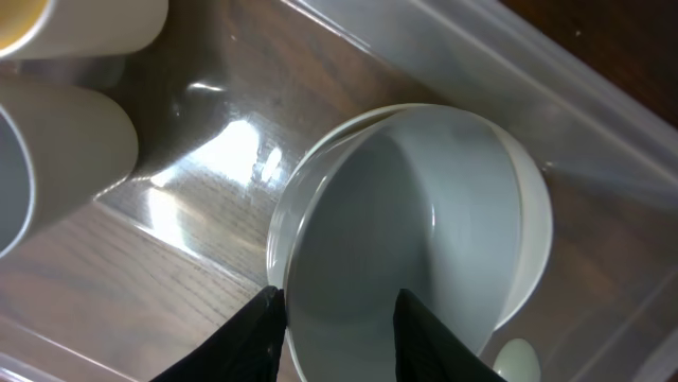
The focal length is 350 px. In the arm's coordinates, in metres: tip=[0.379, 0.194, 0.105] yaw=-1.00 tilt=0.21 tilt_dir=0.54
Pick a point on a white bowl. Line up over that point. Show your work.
White bowl: at (415, 242)
Spot straight below the gripper: (335, 204)
Error right in the picture ~ 0.042 m
Error up in the picture ~ -0.012 m
Picture right, in the arm's axes = (cos(yaw), sin(yaw)) = (cos(-1.00), sin(-1.00)) = (0.540, -0.841)
Picture up, in the arm's axes = (-sin(yaw), cos(yaw)) = (0.841, 0.540)
Move = error right * picture right + error up * picture up = 0.042 * (0.540, -0.841) + (-0.012) * (0.841, 0.540) = (0.013, -0.042) m
Goal = tip + move = (0.379, 0.194) + (0.013, -0.042) = (0.392, 0.152) m
Distance to move = sqrt(0.013**2 + (-0.042)**2) = 0.044 m
Lined up before moving (within 0.02 m)? 0.044 >= 0.02, so no
